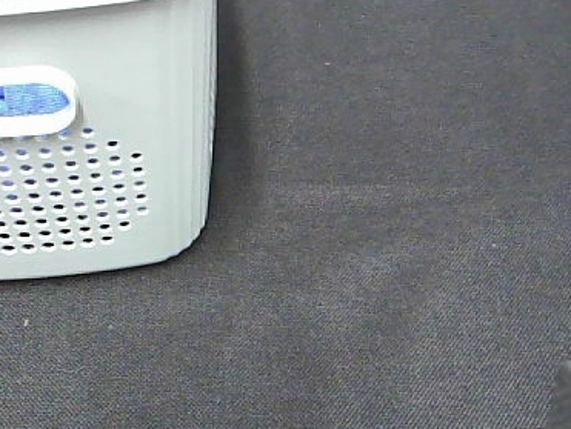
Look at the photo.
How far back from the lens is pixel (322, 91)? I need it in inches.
21.9
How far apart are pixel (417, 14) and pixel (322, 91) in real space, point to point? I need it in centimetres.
12.7
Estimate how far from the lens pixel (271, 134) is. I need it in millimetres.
524
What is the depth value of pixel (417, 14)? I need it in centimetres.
62.3
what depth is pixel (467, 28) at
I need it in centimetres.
61.4
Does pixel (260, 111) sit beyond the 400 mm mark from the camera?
Yes
